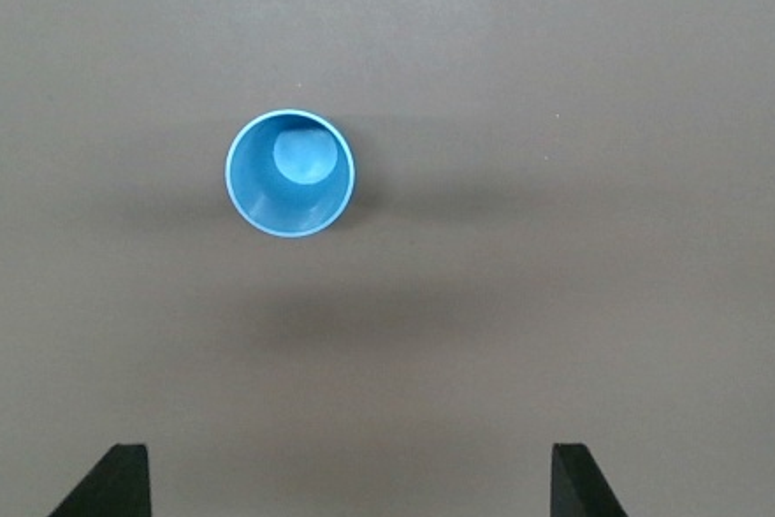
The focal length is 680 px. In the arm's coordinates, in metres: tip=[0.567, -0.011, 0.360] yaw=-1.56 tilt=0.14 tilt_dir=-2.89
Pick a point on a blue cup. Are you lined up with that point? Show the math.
Blue cup: pixel (290, 166)
Where the gripper would land: (365, 176)
Offset right in the image ≈ -0.057 m
Offset up in the image ≈ 0.011 m
Image right, in the arm's axes = (cos(yaw), sin(yaw)) = (cos(-1.56), sin(-1.56)) = (0.011, -1.000)
Image up, in the arm's axes = (-sin(yaw), cos(yaw)) = (1.000, 0.011)
Move = offset right × image right + offset up × image up = -0.057 × (0.011, -1.000) + 0.011 × (1.000, 0.011) = (0.010, 0.057) m
Target = tip + move = (0.567, -0.011) + (0.010, 0.057) = (0.577, 0.046) m
Distance to move = √(0.010² + 0.057²) = 0.058 m
Lined up (within 0.02 m)? 0.058 ≥ 0.02, so no
